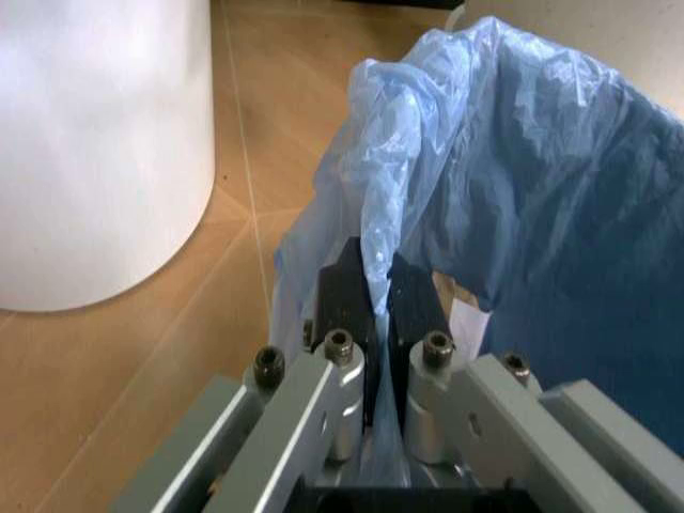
quick check: the spot at pixel x=151, y=148 or the blue bag @ x=533, y=214 closer to cam?
The blue bag @ x=533, y=214

quick check: the spot at pixel x=442, y=96 or the spot at pixel x=514, y=221 closer to cam?
The spot at pixel x=442, y=96

quick check: the spot at pixel x=95, y=207 or the spot at pixel x=302, y=166 closer to cam?
The spot at pixel x=95, y=207

quick check: the spot at pixel x=99, y=24 or the spot at pixel x=152, y=338 closer to cam?
The spot at pixel x=99, y=24

Tell me the distance between the spot at pixel x=302, y=166 and the blue bag @ x=533, y=214. Answer in centimeters.
~40.0 centimeters

What is the direct line distance between the spot at pixel x=151, y=148 and the spot at pixel x=99, y=24? Answer in centimeters.
~10.1 centimeters

